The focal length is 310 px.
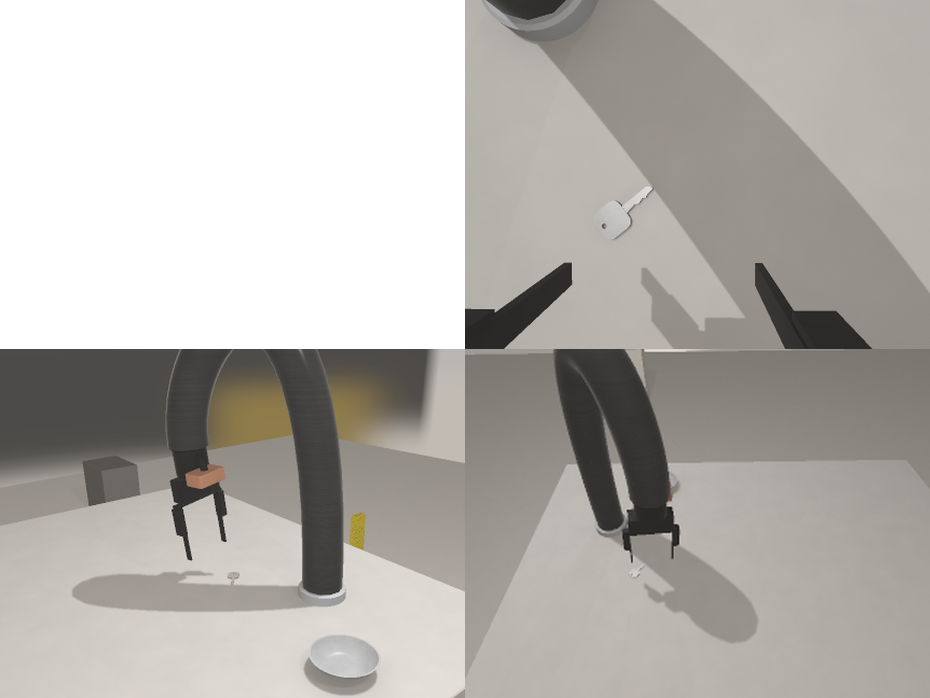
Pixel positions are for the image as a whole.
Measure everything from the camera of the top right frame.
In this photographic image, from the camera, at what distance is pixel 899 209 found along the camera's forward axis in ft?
0.701

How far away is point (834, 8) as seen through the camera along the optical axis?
0.731 feet

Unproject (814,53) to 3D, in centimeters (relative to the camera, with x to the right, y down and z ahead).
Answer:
(8.3, -8.7, 22.3)

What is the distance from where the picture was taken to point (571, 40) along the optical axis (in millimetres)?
241

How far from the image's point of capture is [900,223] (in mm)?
213

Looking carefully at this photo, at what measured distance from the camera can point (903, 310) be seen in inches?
8.30

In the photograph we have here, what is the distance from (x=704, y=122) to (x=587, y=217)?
11.3cm

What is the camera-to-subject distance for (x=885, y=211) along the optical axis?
21.4 cm

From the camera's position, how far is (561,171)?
0.237 meters

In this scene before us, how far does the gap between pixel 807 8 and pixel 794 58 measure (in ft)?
0.124

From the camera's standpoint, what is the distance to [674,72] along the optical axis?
23.2 centimetres

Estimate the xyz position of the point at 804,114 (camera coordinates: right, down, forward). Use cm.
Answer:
(7.6, -4.4, 22.2)
